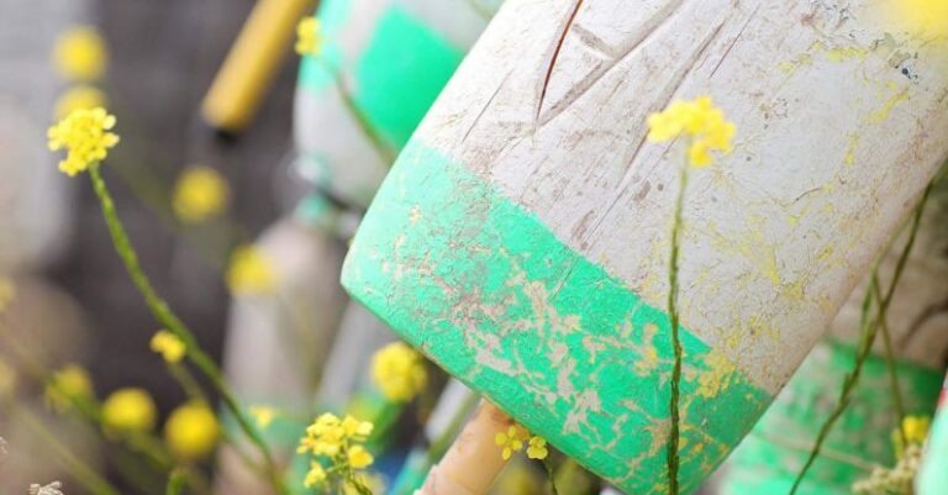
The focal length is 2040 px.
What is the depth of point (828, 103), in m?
0.720
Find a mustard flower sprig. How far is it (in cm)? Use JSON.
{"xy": [337, 452], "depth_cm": 78.2}
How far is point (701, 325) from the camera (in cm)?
72.9
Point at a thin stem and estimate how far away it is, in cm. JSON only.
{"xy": [675, 341], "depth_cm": 70.7}
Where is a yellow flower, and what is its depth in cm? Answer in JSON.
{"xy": [694, 127], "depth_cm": 67.3}
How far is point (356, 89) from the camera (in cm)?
96.0
